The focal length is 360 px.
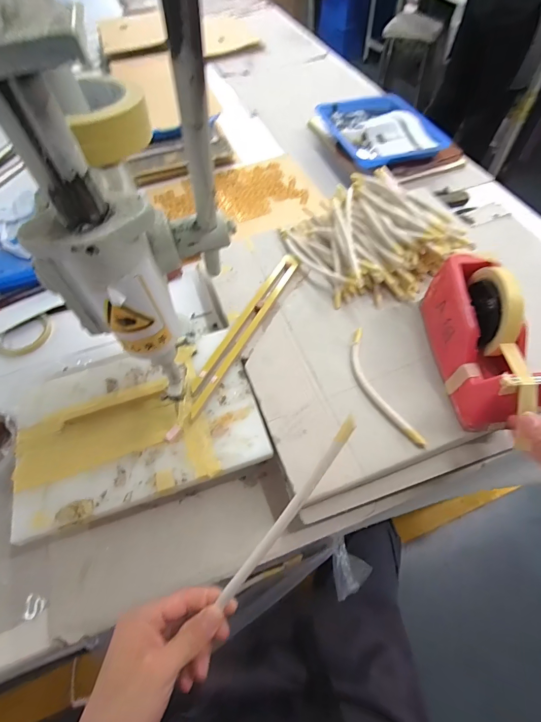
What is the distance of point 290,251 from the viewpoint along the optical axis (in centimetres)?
59.6

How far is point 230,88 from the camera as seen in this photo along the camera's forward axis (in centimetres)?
102.6

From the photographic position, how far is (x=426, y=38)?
1.726 m

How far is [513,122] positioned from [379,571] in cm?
195.8

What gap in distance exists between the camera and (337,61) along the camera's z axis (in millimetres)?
1089

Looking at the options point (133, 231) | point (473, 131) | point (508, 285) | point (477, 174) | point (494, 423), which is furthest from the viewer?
point (473, 131)

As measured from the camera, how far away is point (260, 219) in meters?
0.730

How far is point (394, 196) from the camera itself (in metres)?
0.551

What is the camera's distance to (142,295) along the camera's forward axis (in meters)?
0.280

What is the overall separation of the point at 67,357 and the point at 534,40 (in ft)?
6.043

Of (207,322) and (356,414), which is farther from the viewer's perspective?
(207,322)

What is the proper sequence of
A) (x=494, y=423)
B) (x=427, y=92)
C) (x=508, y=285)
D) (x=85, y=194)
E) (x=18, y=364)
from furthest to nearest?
(x=427, y=92), (x=18, y=364), (x=494, y=423), (x=508, y=285), (x=85, y=194)

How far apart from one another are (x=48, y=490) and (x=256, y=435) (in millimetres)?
243

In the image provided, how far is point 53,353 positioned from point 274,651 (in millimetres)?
570

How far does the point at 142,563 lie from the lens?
0.425 m

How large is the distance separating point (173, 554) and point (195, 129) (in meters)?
0.439

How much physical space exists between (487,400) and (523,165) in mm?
2100

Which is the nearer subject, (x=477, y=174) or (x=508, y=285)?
(x=508, y=285)

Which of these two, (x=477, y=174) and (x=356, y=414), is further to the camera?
(x=477, y=174)

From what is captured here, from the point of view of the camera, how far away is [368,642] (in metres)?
0.527

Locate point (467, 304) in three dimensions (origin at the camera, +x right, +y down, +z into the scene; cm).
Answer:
(22.7, -6.5, 41.5)

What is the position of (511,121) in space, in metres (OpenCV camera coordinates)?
(1.078, -1.072, 1.606)

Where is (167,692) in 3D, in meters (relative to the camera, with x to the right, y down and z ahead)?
(-0.075, 0.243, 0.263)
